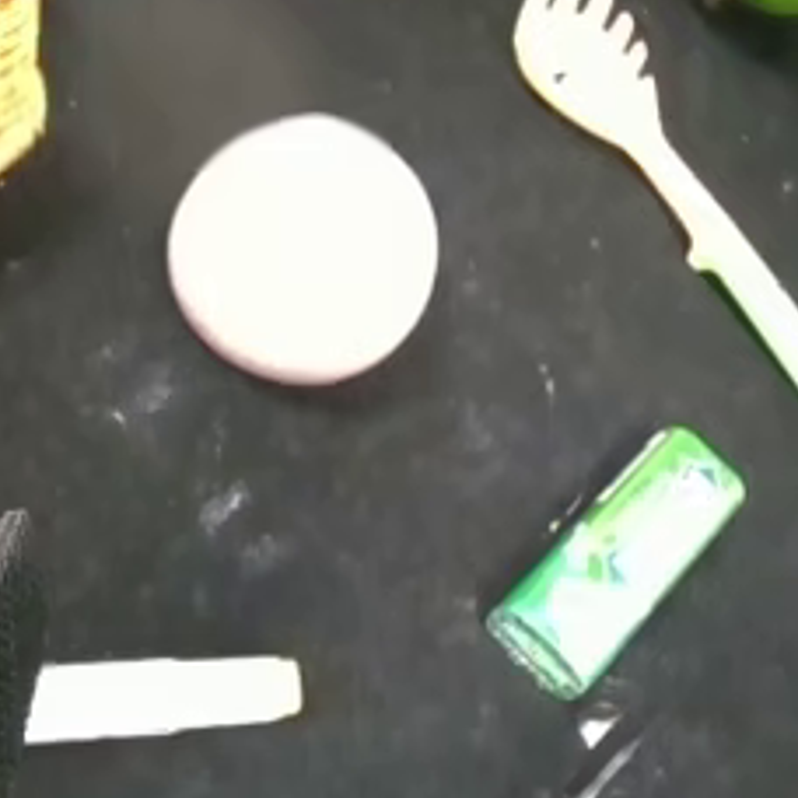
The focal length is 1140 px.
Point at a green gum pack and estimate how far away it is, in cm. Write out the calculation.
Location: (589, 593)
Endpoints: (577, 521), (660, 597)
Size in the image = sqrt((660 - 577)^2 + (597 - 521)^2) = 113 px
Real size ≈ 2.9 cm
Depth = focal length * real size / size in the image = 1140 * 2.9 / 113 = 29.3 cm
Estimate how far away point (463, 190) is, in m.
0.344
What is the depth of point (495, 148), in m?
0.353
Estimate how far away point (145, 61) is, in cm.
32.6
